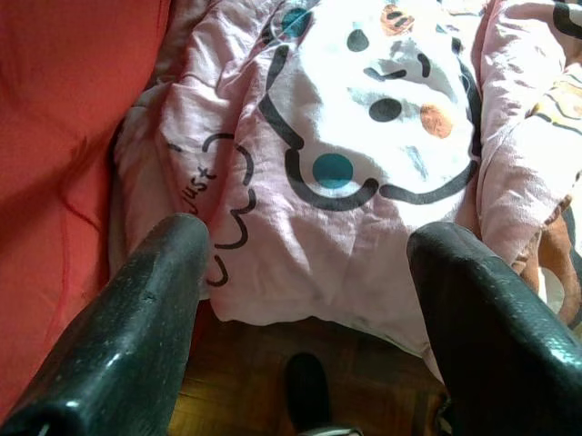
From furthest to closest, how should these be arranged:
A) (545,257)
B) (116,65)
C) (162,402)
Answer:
(116,65), (545,257), (162,402)

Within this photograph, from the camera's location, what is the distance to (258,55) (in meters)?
0.28

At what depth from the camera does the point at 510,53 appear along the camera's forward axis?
0.28m

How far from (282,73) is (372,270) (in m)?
0.15

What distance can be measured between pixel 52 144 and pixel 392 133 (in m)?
0.24

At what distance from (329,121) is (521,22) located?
192 millimetres

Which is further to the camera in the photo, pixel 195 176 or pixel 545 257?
pixel 195 176

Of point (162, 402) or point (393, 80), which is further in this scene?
point (393, 80)

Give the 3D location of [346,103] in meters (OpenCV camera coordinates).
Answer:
(0.037, -0.082, 0.259)

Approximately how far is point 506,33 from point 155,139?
0.978 feet

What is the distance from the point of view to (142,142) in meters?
0.31

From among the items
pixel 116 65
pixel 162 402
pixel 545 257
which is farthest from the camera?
pixel 116 65

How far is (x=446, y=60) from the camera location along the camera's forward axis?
0.28m

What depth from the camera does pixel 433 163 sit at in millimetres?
262

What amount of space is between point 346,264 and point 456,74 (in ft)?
0.56

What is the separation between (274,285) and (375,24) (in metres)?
0.22

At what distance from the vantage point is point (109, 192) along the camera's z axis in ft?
1.07

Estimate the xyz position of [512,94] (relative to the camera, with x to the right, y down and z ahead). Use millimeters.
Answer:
(158, -89, 261)

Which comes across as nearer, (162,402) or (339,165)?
(162,402)

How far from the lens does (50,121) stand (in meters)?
0.24

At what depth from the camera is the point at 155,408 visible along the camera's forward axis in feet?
0.21

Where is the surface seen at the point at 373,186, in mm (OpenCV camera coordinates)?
(56, -22, 255)

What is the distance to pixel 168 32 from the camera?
12.97 inches
